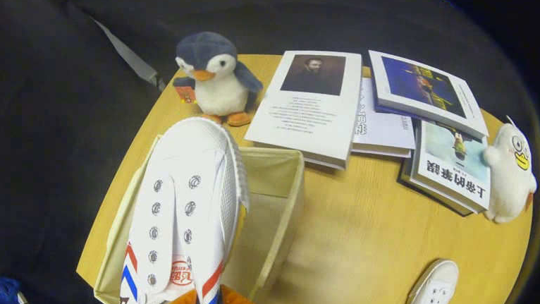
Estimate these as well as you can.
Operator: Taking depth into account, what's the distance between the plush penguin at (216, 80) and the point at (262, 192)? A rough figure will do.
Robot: around 9 inches
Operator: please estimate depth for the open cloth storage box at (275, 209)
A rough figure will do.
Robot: around 15 inches
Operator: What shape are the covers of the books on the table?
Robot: The book covers are rectangular.
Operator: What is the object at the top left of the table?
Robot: A plush penguin
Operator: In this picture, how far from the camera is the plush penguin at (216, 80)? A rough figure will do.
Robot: around 15 inches
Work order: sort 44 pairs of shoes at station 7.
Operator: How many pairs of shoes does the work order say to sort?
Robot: The work order says to sort 44 pairs of shoes.
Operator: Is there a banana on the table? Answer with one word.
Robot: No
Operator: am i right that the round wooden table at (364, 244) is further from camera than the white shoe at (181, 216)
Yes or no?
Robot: yes
